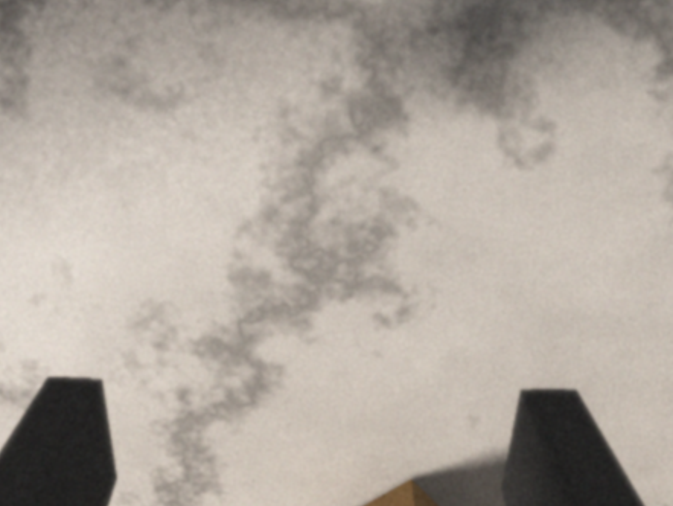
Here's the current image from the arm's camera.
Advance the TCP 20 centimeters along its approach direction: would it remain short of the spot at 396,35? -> Nope.
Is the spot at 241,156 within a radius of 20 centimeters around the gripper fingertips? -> Yep.
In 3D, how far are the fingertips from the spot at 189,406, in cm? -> 13.8 centimeters.
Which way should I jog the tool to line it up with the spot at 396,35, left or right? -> Right.
